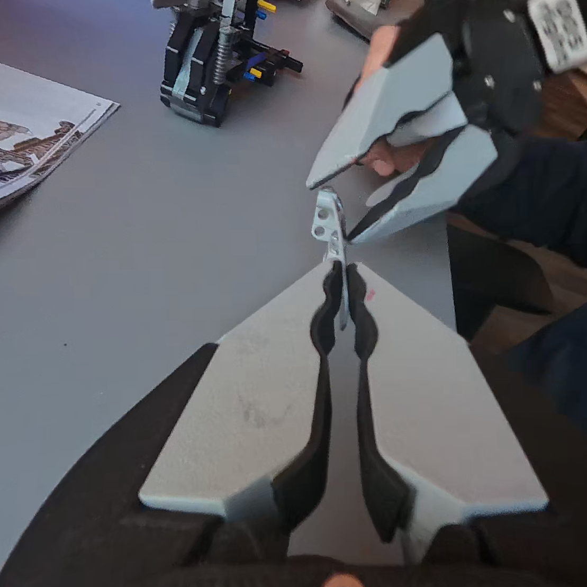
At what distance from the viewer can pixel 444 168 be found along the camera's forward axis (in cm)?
20.4

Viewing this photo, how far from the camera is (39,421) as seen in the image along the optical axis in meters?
0.165

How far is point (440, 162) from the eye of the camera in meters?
0.203

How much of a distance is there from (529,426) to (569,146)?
0.386 metres

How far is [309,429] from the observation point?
75mm

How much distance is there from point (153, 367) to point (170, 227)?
9.1 centimetres

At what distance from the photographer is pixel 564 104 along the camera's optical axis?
376.2 centimetres

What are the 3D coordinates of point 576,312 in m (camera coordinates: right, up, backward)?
(0.205, -0.013, -0.283)

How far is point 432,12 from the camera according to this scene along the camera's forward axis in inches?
7.82

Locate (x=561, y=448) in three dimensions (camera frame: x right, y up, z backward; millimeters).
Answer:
(46, -26, -66)

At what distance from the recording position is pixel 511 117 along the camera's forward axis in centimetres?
22.0

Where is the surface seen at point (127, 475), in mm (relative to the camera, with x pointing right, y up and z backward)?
(-26, -29, -71)

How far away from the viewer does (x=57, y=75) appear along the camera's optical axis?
321mm

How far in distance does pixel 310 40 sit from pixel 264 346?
0.541m

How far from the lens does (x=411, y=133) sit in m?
0.245
